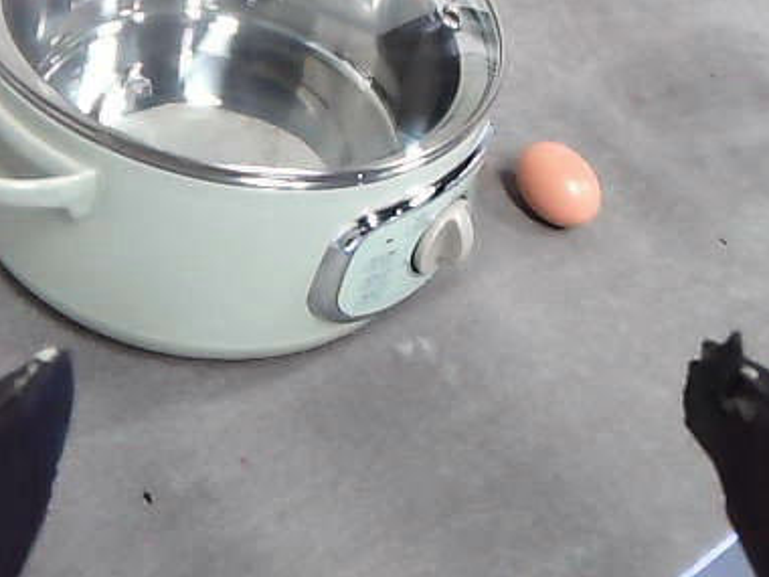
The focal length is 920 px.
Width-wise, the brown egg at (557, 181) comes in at 59 millimeters.
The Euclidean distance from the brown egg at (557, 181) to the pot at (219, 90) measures 207 millimeters.
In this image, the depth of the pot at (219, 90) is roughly 537 millimeters.
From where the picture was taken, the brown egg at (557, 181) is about 549 millimeters away.
